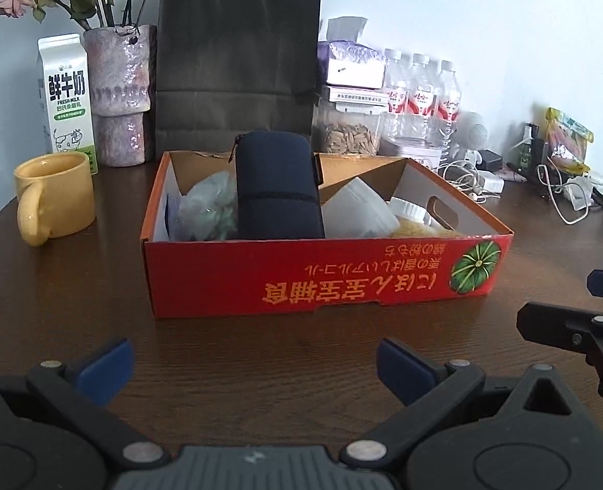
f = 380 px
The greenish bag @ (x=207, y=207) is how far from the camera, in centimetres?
31.5
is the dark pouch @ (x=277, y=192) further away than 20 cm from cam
yep
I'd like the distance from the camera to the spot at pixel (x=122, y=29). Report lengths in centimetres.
46.4
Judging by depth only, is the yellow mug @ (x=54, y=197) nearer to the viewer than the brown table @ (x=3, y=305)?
nope
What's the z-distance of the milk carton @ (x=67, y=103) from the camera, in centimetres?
46.3
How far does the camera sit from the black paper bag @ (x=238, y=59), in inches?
21.3
